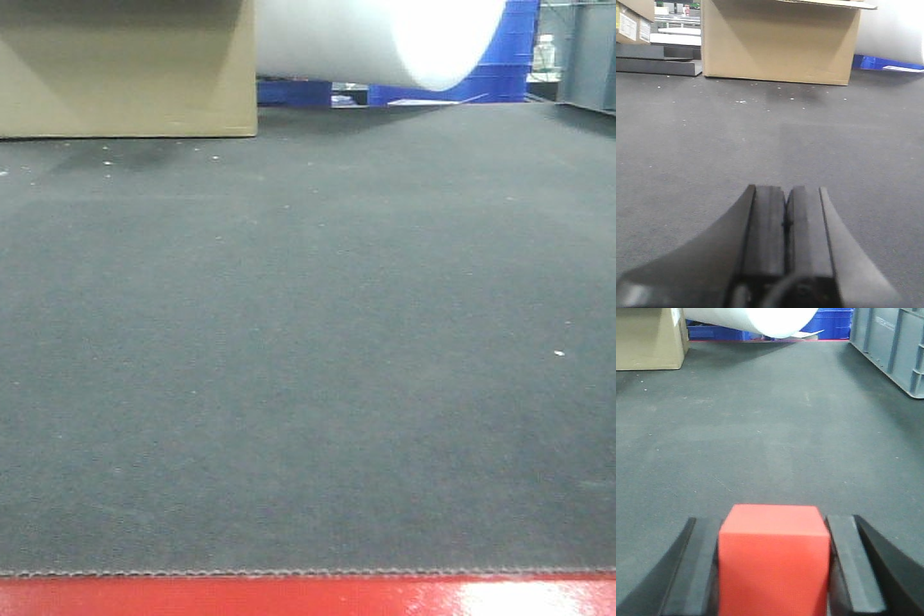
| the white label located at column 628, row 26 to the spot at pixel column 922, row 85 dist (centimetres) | 95.4 |
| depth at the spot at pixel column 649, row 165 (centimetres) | 43.4 |
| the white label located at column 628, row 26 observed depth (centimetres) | 95.4 |
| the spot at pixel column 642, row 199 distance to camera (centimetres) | 36.3 |
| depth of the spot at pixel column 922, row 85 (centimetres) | 105.2 |
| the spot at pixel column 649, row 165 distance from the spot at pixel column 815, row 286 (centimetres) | 40.2 |
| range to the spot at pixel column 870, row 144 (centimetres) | 55.1 |
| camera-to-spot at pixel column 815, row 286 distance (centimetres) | 7.1 |
